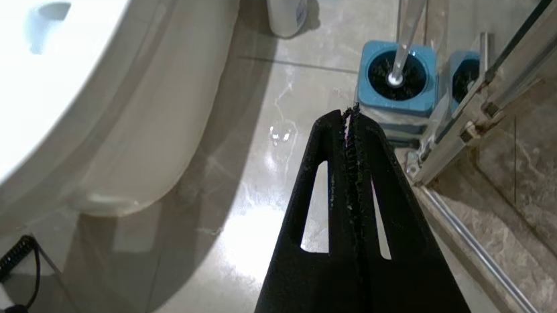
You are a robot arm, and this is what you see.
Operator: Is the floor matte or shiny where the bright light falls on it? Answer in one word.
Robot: Shiny
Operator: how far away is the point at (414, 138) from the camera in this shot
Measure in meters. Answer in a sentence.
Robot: Looking through the camera, the point at (414, 138) is about 0.629 m away.
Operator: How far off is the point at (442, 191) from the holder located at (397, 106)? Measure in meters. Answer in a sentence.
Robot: As the crow flies, the holder located at (397, 106) to the point at (442, 191) is 0.175 m.
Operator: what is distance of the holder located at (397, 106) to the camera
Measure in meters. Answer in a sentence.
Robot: The camera depth at the holder located at (397, 106) is 0.555 m.
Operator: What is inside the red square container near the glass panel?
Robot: The container is blue, with dark bristles inside.
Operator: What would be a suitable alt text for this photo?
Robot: A black gripper points across a tiled bathroom floor between a white toilet-like fixture and a blue brush holder.
